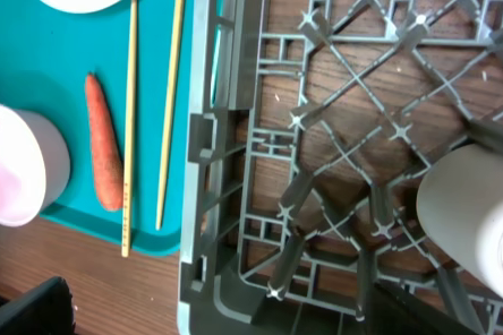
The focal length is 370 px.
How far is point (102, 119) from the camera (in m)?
0.338
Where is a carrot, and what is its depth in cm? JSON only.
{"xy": [103, 146], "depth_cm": 33.8}
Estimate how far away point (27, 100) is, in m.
0.389
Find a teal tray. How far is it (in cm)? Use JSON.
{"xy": [33, 46], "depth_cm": 37.2}
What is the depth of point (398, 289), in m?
0.084
